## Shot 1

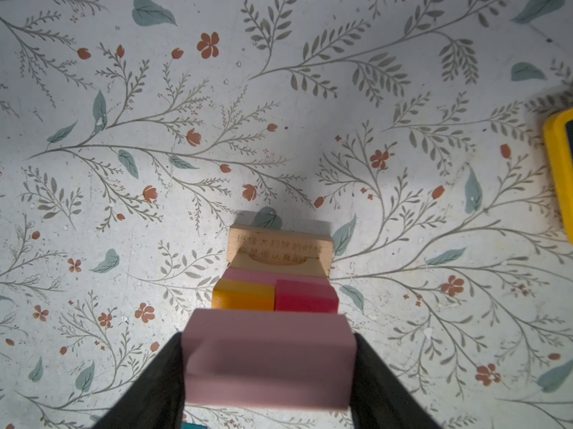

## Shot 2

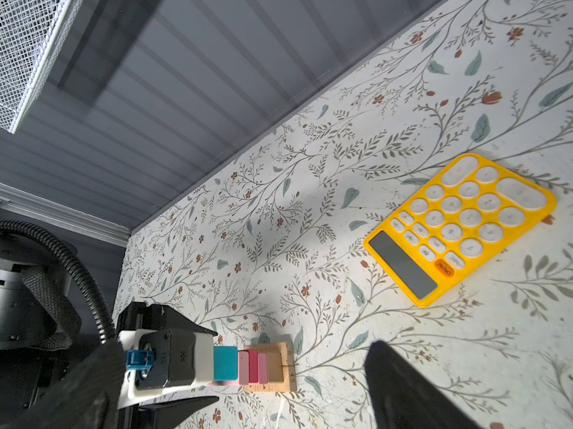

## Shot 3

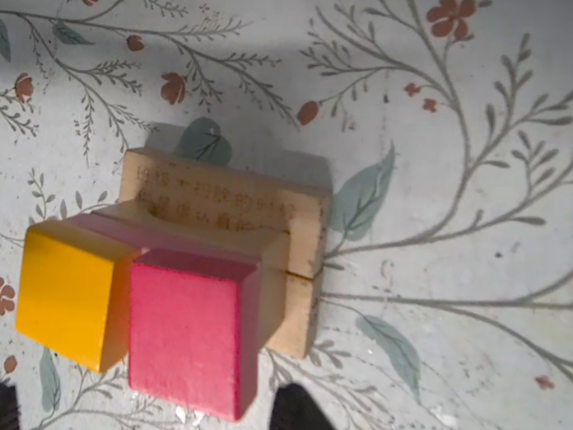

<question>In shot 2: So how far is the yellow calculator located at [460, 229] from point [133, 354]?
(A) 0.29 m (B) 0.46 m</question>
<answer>A</answer>
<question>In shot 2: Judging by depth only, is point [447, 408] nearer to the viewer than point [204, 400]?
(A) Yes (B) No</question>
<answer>A</answer>
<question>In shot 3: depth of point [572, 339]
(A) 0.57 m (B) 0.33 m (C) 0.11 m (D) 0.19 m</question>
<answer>D</answer>
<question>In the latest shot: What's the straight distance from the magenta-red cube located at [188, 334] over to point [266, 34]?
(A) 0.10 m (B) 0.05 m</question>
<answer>A</answer>
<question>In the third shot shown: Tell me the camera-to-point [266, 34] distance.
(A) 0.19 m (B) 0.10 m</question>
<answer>A</answer>
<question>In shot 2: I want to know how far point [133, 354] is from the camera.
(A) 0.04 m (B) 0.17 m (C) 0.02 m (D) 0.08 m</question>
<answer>B</answer>
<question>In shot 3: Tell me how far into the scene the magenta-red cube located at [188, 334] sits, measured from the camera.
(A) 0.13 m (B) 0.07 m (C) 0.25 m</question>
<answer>A</answer>
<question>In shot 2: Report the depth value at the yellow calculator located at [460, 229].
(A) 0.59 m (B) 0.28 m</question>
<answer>B</answer>
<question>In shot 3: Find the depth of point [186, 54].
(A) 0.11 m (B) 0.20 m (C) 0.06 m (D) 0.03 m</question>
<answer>B</answer>
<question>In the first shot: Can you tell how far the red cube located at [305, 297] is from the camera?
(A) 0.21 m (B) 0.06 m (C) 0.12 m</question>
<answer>C</answer>
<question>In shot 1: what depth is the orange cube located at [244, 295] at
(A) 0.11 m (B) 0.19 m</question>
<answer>A</answer>
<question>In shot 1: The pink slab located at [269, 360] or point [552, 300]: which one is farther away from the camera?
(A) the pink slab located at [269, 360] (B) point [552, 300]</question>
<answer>B</answer>
